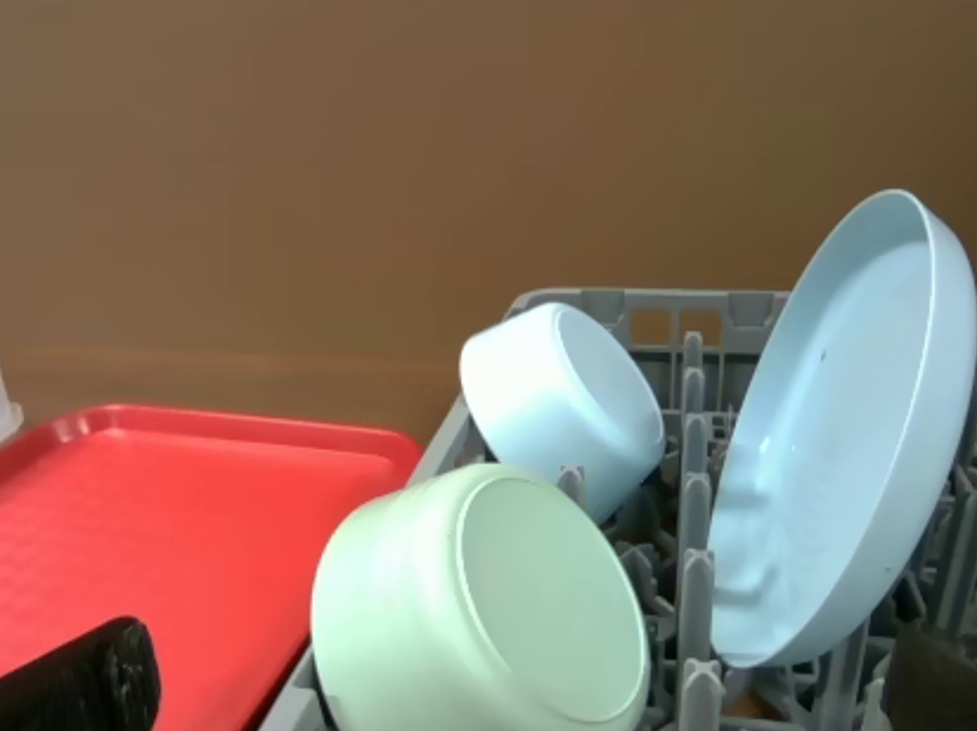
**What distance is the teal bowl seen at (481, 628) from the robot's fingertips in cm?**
12.1 centimetres.

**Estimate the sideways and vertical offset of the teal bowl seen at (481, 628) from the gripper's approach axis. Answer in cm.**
Left: 1.2 centimetres, then down: 7.9 centimetres.

